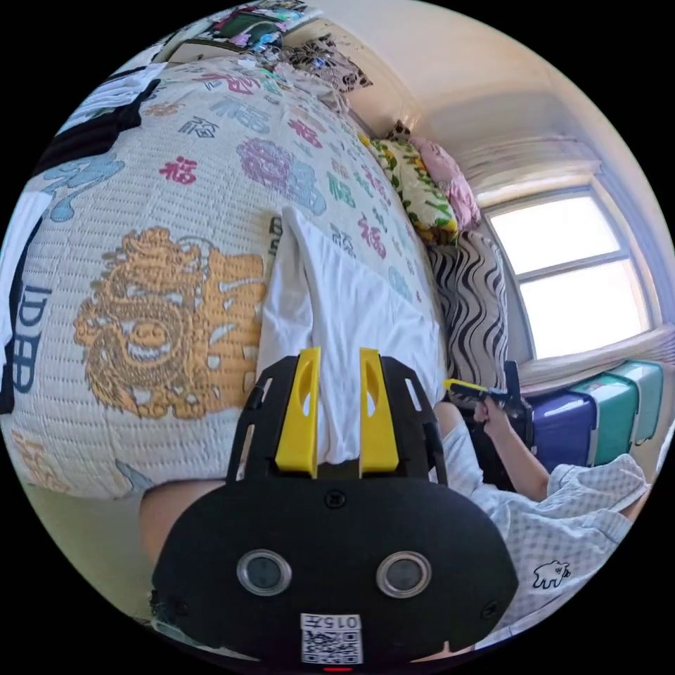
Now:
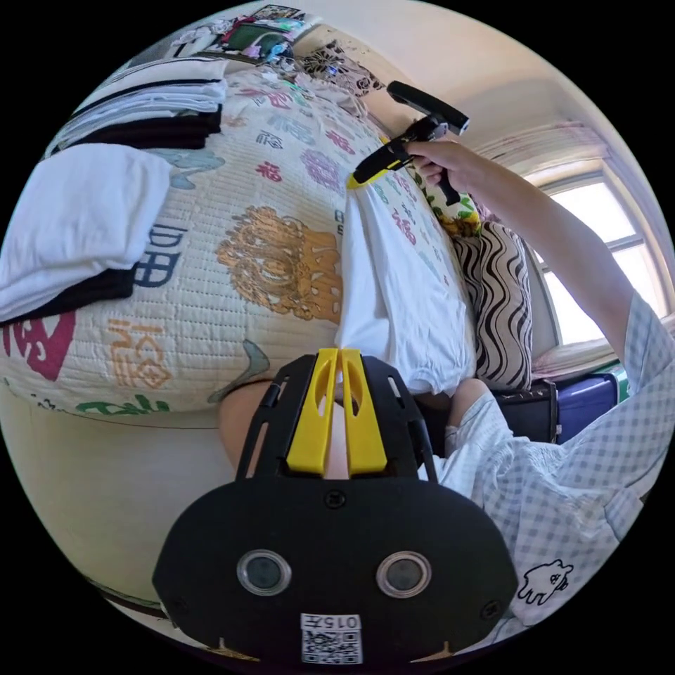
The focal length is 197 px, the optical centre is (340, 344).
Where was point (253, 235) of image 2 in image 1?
[126, 280]
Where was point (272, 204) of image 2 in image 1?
[166, 222]
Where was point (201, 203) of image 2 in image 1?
[73, 240]
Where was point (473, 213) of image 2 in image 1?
[451, 220]
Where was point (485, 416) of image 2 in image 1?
[460, 453]
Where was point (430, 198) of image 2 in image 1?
[406, 203]
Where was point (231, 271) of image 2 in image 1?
[87, 357]
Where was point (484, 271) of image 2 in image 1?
[459, 283]
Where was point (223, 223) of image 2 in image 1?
[90, 268]
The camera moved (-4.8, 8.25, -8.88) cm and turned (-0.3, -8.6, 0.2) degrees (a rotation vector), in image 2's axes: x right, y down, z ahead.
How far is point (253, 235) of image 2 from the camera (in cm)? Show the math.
Same point in image 1: (126, 280)
Lens distortion: too large to triangulate
Depth by eye ≈ 20.5 cm
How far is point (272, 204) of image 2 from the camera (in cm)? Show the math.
Same point in image 1: (166, 222)
Lens distortion: too large to triangulate
Depth by eye ≈ 22.9 cm
